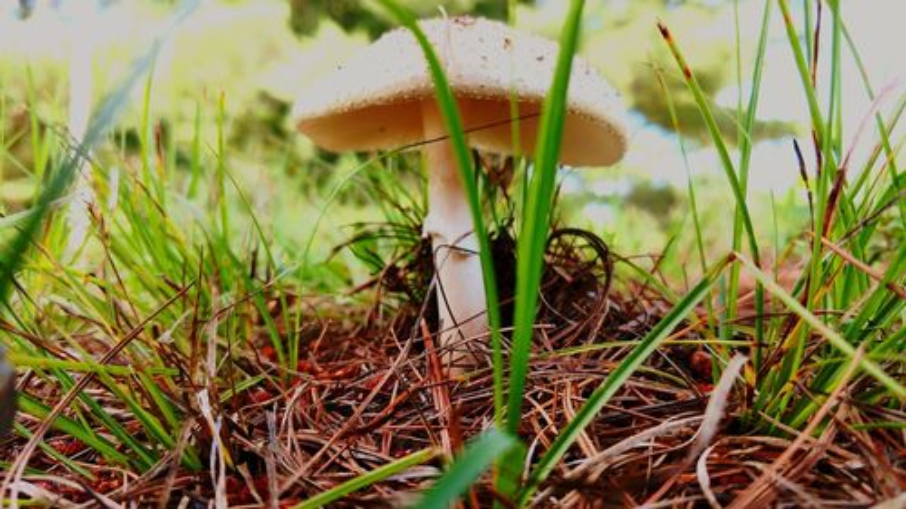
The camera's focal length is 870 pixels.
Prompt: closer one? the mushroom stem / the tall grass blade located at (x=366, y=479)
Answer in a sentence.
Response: Between the mushroom stem and the tall grass blade located at (x=366, y=479), the one closer to the camera is the tall grass blade.

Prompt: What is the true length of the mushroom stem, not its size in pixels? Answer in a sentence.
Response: Taking its longest dimension, the mushroom stem measures about 109 mm.

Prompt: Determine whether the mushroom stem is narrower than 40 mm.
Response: yes

